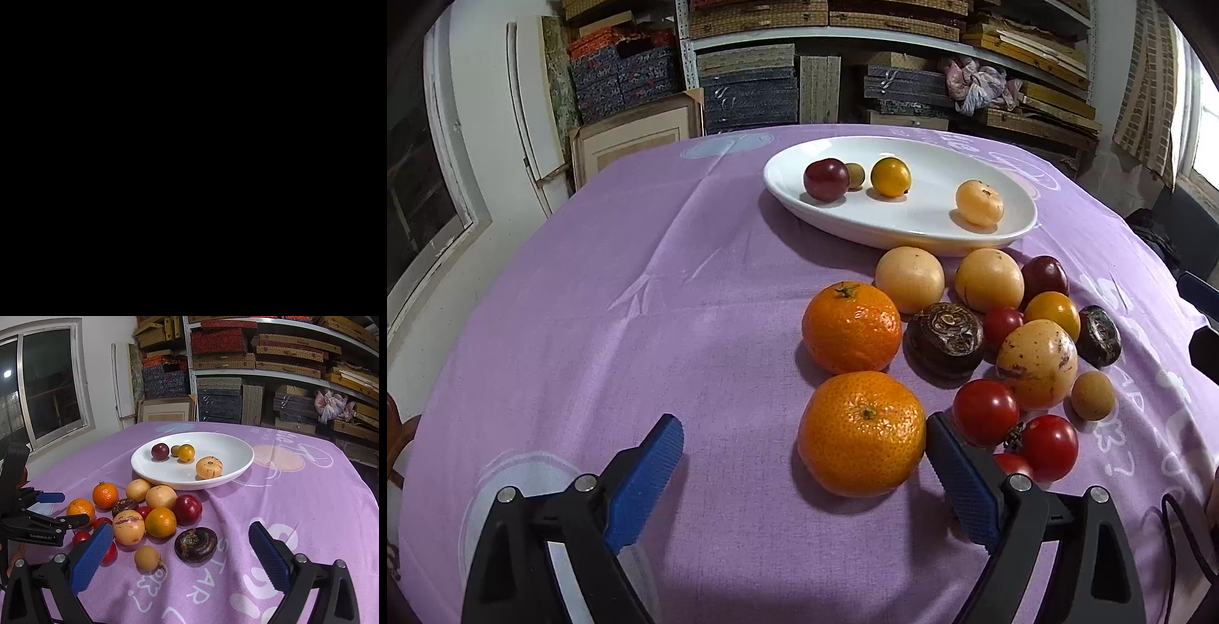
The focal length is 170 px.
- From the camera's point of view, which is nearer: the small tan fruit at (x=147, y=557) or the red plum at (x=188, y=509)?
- the small tan fruit
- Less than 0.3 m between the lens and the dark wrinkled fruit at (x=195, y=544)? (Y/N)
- Y
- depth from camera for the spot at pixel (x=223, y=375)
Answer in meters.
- approximately 1.240 m
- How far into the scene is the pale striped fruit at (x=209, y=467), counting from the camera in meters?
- approximately 0.275 m
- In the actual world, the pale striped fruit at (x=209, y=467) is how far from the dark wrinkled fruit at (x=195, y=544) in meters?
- approximately 0.140 m
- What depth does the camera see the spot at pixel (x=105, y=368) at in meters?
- approximately 1.220 m
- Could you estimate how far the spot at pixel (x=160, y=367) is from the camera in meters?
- approximately 1.469 m
